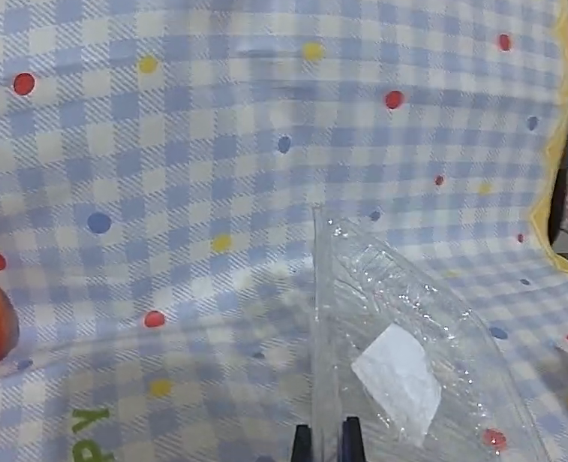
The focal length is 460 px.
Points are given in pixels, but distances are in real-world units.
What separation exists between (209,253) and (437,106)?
0.678 feet

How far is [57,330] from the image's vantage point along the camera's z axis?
29.7cm

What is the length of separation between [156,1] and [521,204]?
1.212 ft

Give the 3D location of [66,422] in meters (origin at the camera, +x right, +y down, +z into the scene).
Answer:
(-0.118, 0.095, 0.210)

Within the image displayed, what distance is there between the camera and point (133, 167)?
268 millimetres

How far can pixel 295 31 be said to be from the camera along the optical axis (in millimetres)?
282

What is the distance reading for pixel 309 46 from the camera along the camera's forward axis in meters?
0.289

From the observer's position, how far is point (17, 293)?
0.285 metres

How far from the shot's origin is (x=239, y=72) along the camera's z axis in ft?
0.905

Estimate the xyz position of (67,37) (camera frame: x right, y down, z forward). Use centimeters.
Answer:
(-12.0, -11.2, 22.2)

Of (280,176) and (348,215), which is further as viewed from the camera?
(348,215)

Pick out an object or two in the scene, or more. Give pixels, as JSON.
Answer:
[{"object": "clear plastic bag", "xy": [401, 301]}]

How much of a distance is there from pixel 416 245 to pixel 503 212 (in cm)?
10.4

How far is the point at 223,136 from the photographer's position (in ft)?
0.944

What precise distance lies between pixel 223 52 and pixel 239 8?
30 millimetres

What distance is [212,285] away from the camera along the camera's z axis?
1.109 ft

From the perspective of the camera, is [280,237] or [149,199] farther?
[280,237]
